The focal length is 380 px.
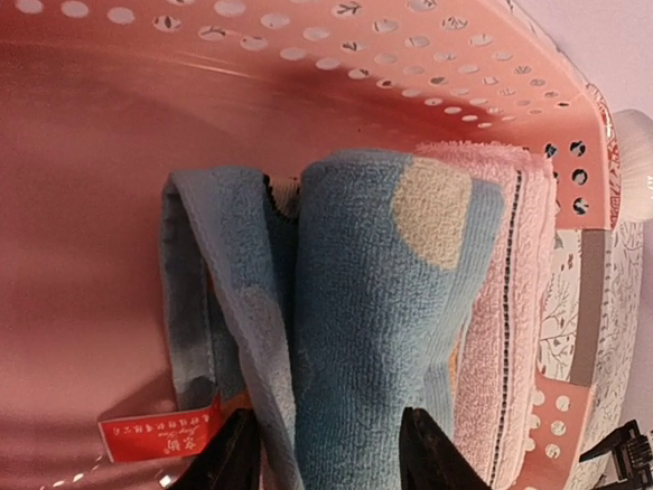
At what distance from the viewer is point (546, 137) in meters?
0.175

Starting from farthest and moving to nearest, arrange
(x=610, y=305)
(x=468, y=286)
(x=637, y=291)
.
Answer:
(x=637, y=291), (x=610, y=305), (x=468, y=286)

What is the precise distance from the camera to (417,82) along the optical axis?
5.63 inches

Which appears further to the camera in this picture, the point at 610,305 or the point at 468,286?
the point at 610,305

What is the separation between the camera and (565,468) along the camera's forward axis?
0.155m

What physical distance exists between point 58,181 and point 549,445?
0.827 ft

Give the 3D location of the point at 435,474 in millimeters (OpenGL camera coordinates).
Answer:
(22, -47, -66)

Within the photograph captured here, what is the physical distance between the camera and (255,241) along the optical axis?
0.328ft

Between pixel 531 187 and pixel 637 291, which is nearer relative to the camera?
pixel 531 187

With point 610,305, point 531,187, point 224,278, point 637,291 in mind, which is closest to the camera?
point 224,278

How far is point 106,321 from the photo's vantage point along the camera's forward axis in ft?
0.357

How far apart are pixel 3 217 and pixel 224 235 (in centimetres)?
7.4

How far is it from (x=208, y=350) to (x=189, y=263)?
0.103ft

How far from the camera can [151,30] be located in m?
0.099

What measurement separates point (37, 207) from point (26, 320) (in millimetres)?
36

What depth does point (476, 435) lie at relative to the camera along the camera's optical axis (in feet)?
0.446

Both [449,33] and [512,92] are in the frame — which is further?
[512,92]

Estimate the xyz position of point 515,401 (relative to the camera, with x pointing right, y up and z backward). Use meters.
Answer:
(0.078, -0.065, -0.136)

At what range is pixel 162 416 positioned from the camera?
0.379 feet

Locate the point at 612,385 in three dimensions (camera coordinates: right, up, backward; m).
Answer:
(0.483, -0.243, -0.494)

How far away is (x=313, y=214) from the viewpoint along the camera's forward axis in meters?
0.111

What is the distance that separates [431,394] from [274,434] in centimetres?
5.3
